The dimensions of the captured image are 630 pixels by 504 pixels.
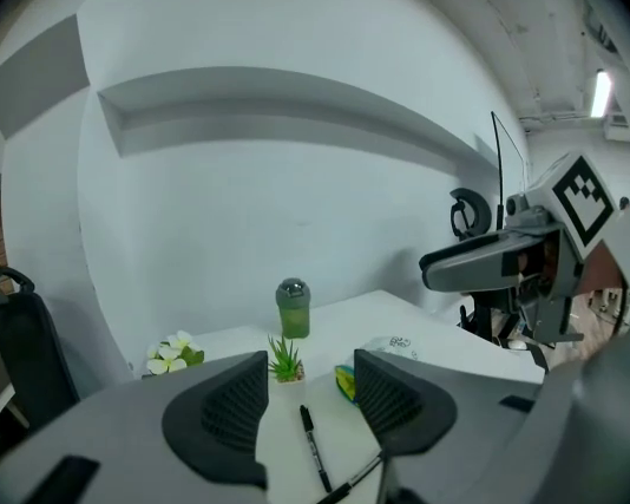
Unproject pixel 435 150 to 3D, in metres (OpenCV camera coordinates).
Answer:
(0.701, -0.601, 0.857)

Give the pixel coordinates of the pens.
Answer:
[313, 447]

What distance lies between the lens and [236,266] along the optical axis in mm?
558

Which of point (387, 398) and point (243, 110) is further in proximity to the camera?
point (243, 110)

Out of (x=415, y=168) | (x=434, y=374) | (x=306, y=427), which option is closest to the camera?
(x=434, y=374)

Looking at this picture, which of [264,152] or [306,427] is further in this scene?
[264,152]

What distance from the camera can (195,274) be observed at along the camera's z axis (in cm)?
50.7

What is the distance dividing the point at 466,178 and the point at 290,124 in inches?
50.56

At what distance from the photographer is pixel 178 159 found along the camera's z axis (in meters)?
0.438

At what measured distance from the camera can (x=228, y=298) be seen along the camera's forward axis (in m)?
0.560

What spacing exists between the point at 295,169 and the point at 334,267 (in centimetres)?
39.4

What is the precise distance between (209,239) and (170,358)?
400mm

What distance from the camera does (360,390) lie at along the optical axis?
83 mm

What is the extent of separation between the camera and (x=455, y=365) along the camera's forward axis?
0.280 m

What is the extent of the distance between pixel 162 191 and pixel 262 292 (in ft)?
1.529

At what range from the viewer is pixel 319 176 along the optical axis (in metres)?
0.621

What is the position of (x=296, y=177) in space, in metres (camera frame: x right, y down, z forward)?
(-0.062, -0.257, 0.592)

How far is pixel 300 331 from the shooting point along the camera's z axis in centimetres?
43.0
